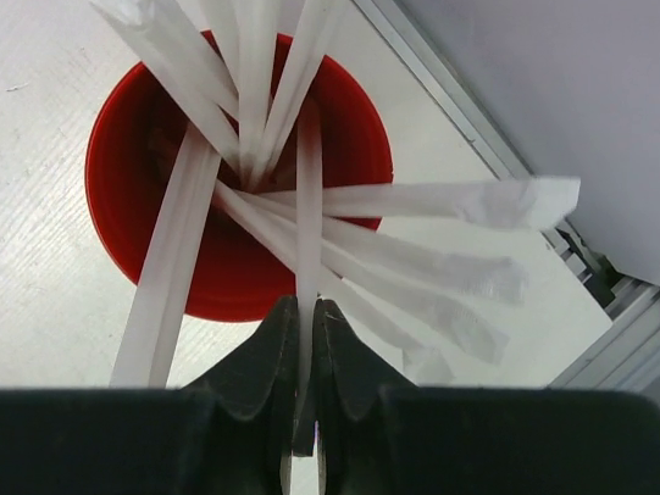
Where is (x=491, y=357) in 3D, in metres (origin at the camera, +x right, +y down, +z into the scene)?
(0.136, 0.093, 0.408)

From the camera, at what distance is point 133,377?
14.5 centimetres

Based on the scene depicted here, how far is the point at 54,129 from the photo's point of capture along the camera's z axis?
0.924 feet

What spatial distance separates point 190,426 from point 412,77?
32.1 cm

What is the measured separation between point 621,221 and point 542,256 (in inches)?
2.42

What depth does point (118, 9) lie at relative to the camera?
117 millimetres

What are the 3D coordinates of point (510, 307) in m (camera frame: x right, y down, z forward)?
(0.149, 0.050, 0.400)

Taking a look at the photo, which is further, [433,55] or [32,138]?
[433,55]

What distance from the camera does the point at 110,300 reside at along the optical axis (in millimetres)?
323

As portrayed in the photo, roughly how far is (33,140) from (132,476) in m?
0.31

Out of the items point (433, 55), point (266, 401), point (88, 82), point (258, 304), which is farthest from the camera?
point (433, 55)

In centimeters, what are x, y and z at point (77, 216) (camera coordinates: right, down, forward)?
(-16.1, -2.0, 30.1)

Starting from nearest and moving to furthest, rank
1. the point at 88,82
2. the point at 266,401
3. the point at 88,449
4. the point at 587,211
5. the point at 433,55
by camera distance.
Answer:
the point at 88,449 < the point at 266,401 < the point at 88,82 < the point at 433,55 < the point at 587,211

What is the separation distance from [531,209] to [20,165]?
285mm

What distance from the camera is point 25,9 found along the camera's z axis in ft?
0.85

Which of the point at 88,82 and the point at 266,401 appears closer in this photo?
the point at 266,401

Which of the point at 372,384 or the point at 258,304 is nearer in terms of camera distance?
the point at 372,384

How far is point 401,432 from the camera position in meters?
0.03

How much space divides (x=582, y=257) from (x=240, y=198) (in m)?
0.36

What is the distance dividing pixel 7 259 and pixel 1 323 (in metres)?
0.05

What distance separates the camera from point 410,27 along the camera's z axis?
0.33 m

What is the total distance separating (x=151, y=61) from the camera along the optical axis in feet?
0.43

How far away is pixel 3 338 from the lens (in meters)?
0.31
